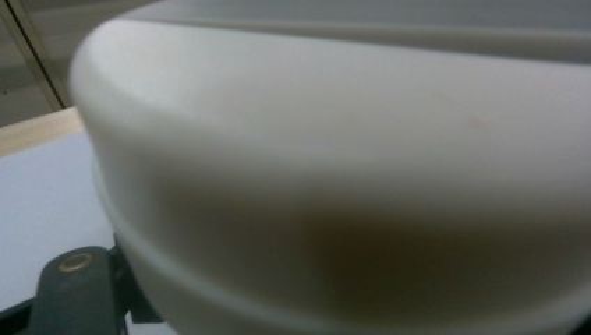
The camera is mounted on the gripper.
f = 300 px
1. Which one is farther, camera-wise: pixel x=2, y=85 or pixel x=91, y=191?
pixel x=2, y=85
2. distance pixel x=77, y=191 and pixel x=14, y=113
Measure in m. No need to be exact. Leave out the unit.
1.24
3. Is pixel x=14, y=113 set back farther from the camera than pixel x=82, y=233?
yes
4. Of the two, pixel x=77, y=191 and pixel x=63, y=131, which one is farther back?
pixel x=63, y=131
